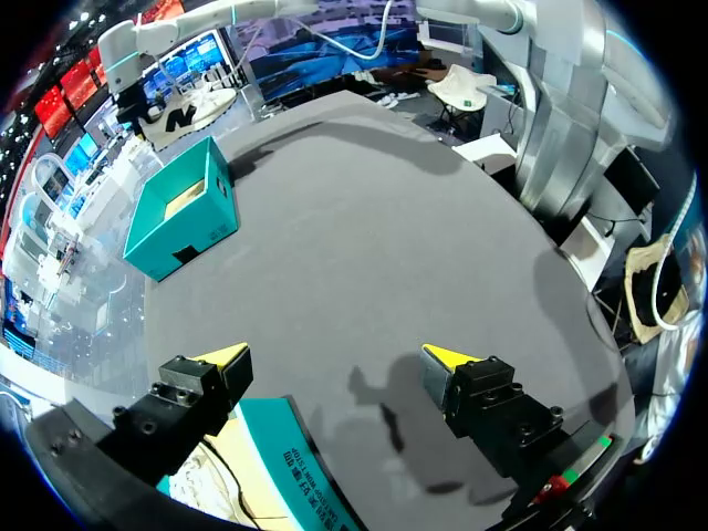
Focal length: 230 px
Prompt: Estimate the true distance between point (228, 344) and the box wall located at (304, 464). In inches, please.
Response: About 10.1 in.

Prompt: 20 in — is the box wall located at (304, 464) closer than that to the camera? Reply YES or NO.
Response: YES

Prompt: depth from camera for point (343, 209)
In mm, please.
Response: 494 mm.

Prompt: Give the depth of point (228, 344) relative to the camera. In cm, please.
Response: Looks like 38.5 cm.

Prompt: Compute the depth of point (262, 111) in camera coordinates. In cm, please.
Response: The depth is 280.2 cm.

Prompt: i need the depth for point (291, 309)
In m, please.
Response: Close to 0.402 m.

